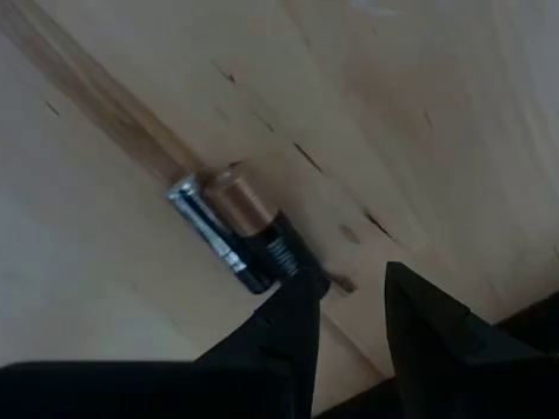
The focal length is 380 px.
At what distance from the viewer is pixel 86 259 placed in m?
0.123

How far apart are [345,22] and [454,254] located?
0.083 metres

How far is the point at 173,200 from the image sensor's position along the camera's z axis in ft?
0.352

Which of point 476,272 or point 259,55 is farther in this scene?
point 476,272

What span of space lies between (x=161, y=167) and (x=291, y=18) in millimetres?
52

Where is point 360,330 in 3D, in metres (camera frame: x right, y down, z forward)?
(0.031, 0.046, 0.143)

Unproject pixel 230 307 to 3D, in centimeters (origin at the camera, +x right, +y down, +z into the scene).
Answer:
(-1.7, 3.4, 13.5)

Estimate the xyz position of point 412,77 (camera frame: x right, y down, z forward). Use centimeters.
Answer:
(3.5, -3.5, 9.8)

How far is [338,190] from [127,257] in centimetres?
6.9

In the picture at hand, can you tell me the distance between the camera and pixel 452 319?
2.64 inches

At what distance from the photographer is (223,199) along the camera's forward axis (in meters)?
0.105

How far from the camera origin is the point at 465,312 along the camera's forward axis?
0.069m

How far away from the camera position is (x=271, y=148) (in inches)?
4.20

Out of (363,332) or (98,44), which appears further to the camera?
(363,332)

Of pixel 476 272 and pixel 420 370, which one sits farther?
pixel 476 272

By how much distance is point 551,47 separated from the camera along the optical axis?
95mm

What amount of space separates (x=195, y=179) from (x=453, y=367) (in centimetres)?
7.8

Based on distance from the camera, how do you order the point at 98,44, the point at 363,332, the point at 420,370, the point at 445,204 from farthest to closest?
1. the point at 363,332
2. the point at 445,204
3. the point at 98,44
4. the point at 420,370

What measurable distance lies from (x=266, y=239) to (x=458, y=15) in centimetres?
7.7

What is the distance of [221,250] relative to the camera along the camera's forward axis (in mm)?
113

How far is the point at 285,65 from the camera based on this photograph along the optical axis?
96mm

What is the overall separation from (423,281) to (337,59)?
0.192ft

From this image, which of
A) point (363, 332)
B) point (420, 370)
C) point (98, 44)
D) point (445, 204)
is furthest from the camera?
point (363, 332)
